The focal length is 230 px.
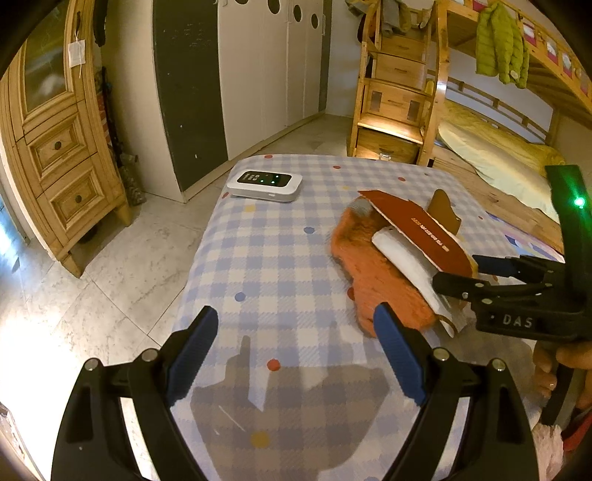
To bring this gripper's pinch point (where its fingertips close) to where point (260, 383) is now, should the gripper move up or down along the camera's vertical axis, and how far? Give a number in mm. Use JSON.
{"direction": "down", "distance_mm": 56}

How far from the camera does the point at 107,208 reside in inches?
28.92

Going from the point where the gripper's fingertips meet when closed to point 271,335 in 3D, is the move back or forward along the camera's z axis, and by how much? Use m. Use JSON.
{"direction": "forward", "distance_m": 0.031}

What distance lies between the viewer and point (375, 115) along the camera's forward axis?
1.315m

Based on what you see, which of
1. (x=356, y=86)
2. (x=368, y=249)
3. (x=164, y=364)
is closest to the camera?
(x=164, y=364)

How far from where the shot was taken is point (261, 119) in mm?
1323

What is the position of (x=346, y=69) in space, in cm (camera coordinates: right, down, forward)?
(57.3, -202.2, 190.9)

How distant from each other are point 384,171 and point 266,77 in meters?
1.302

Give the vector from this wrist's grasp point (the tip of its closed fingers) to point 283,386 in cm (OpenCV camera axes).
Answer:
(-0.7, 5.7, 0.3)

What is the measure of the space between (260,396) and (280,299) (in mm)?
80

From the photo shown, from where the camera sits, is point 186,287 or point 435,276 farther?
point 186,287

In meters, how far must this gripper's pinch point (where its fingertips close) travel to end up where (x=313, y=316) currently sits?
0.048

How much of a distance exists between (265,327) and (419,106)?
1.650 m

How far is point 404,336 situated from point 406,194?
0.930 feet

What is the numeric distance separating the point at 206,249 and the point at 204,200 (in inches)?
35.50

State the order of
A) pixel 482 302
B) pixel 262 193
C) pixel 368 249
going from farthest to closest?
pixel 262 193
pixel 368 249
pixel 482 302

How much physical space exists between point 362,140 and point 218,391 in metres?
1.514

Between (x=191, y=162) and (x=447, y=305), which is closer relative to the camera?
(x=447, y=305)

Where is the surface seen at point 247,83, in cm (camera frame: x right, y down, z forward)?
(-27.5, -95.8, 103.6)

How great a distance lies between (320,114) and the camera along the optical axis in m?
2.216

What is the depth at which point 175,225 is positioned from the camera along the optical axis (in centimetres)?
90.3

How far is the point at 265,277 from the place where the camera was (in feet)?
0.654

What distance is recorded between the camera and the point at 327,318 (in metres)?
0.171

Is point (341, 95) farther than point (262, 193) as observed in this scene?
Yes

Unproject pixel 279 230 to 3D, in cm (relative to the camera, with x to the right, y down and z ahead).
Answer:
(-1.6, -2.1, 24.4)

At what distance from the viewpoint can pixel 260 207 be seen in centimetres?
27.4

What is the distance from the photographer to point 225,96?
94.3 cm
